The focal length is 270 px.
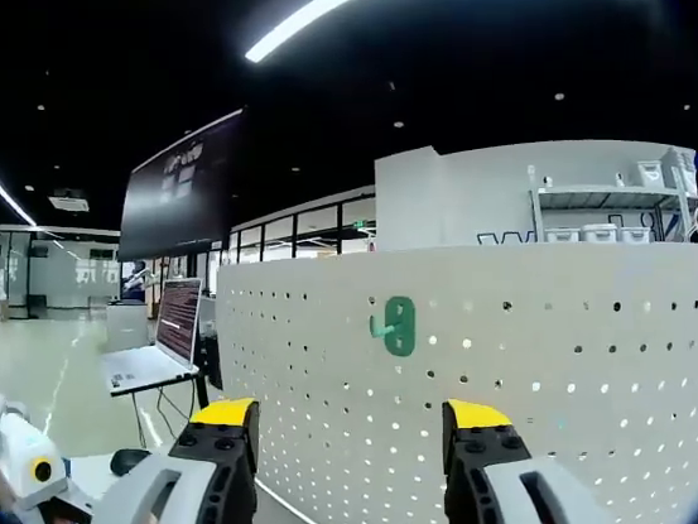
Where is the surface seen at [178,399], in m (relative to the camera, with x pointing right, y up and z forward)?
(-1.534, -1.208, 1.798)

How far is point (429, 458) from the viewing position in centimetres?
16.2

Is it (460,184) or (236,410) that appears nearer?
(236,410)

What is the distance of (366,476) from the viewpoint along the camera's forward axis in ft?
0.64

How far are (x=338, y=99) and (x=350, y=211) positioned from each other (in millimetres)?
1918

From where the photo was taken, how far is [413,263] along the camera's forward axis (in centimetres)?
18.9

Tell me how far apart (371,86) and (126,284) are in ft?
15.31

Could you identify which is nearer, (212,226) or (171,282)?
(212,226)

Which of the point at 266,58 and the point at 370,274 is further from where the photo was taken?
the point at 266,58

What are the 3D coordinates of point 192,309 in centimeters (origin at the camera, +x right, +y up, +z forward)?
(-42.2, -12.4, 62.3)

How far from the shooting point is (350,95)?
2.25 metres

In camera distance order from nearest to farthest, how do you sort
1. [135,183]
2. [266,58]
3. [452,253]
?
1. [452,253]
2. [135,183]
3. [266,58]

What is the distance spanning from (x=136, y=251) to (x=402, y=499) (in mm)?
906

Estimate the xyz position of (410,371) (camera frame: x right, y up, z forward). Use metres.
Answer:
(0.046, -0.081, 0.183)

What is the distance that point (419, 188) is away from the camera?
2728 mm

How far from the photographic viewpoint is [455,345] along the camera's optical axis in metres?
0.17

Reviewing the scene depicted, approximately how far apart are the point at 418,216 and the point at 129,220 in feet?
8.28

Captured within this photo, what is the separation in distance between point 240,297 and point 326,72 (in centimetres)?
235.9

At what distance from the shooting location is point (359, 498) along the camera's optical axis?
196mm

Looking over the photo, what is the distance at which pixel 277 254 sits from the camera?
4825mm

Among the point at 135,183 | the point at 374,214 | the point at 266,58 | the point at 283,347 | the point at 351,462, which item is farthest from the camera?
the point at 374,214

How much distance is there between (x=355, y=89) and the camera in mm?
2159

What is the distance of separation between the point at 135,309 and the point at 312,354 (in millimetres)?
4481
